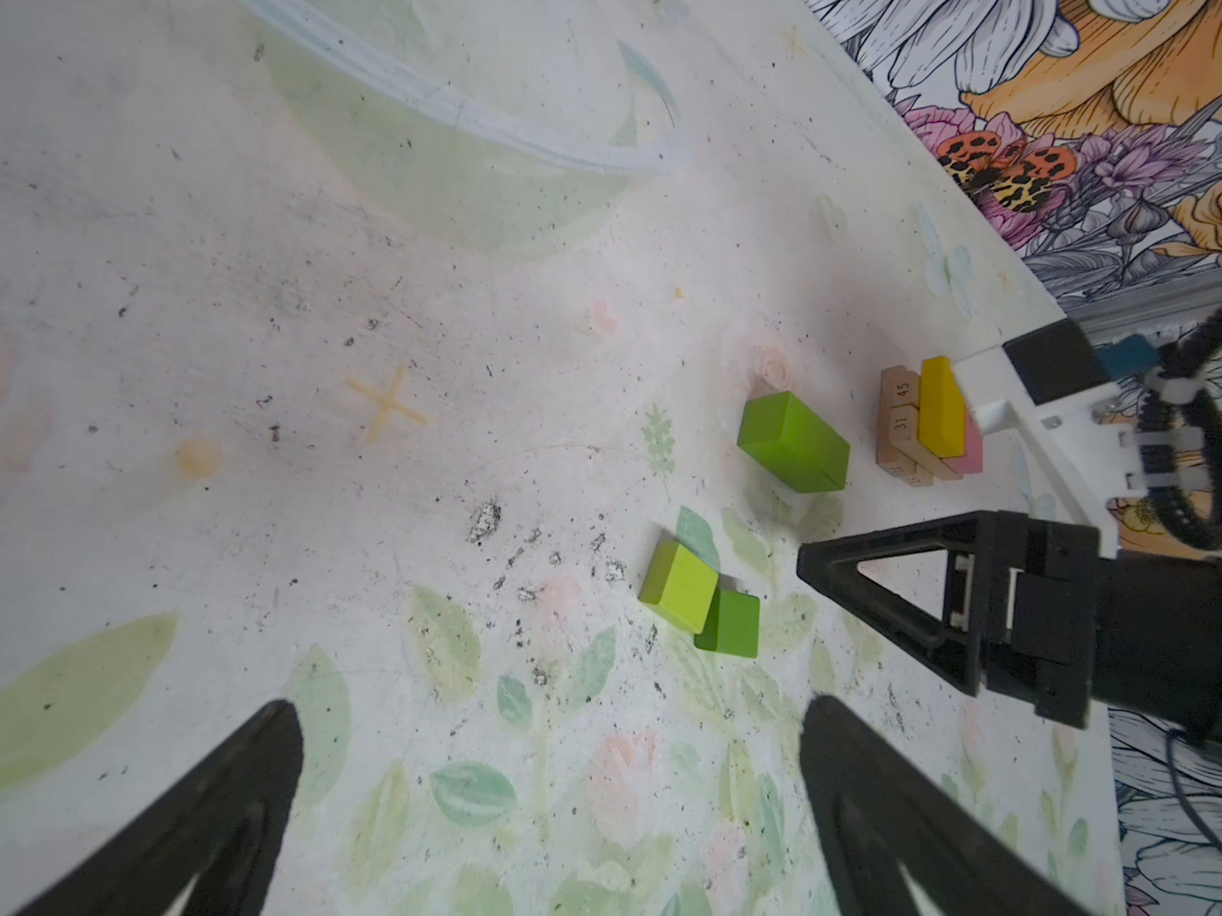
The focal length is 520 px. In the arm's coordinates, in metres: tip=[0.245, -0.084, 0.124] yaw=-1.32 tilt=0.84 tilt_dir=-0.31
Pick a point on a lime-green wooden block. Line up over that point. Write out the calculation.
Lime-green wooden block: pixel (730, 630)
Spot straight below the gripper: (388, 648)
Offset right in the image ≈ 0.164 m
Offset up in the image ≈ -0.003 m
Image right, in the arm's axes = (cos(yaw), sin(yaw)) = (cos(-1.32), sin(-1.32)) = (0.248, -0.969)
Image up, in the arm's axes = (-sin(yaw), cos(yaw)) = (0.969, 0.248)
Move = offset right × image right + offset up × image up = 0.164 × (0.248, -0.969) + (-0.003) × (0.969, 0.248) = (0.038, -0.160) m
New position = tip + move = (0.245, -0.084) + (0.038, -0.160) = (0.283, -0.244) m
Distance to move = √(0.038² + (-0.160)²) = 0.164 m
Lined up already (within 0.02 m)? 0.164 ≥ 0.02, so no
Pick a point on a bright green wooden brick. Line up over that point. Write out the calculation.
Bright green wooden brick: pixel (787, 437)
Spot straight below the gripper: (388, 648)
Offset right in the image ≈ 0.198 m
Offset up in the image ≈ 0.090 m
Image right, in the arm's axes = (cos(yaw), sin(yaw)) = (cos(-1.32), sin(-1.32)) = (0.248, -0.969)
Image up, in the arm's axes = (-sin(yaw), cos(yaw)) = (0.969, 0.248)
Move = offset right × image right + offset up × image up = 0.198 × (0.248, -0.969) + 0.090 × (0.969, 0.248) = (0.136, -0.170) m
New position = tip + move = (0.245, -0.084) + (0.136, -0.170) = (0.381, -0.254) m
Distance to move = √(0.136² + (-0.170)²) = 0.218 m
Lined up already (within 0.02 m)? 0.218 ≥ 0.02, so no
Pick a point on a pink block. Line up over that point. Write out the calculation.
Pink block: pixel (968, 466)
Spot straight below the gripper: (388, 648)
Offset right in the image ≈ 0.387 m
Offset up in the image ≈ 0.089 m
Image right, in the arm's axes = (cos(yaw), sin(yaw)) = (cos(-1.32), sin(-1.32)) = (0.248, -0.969)
Image up, in the arm's axes = (-sin(yaw), cos(yaw)) = (0.969, 0.248)
Move = offset right × image right + offset up × image up = 0.387 × (0.248, -0.969) + 0.089 × (0.969, 0.248) = (0.182, -0.353) m
New position = tip + move = (0.245, -0.084) + (0.182, -0.353) = (0.427, -0.437) m
Distance to move = √(0.182² + (-0.353)²) = 0.397 m
Lined up already (within 0.02 m)? 0.397 ≥ 0.02, so no
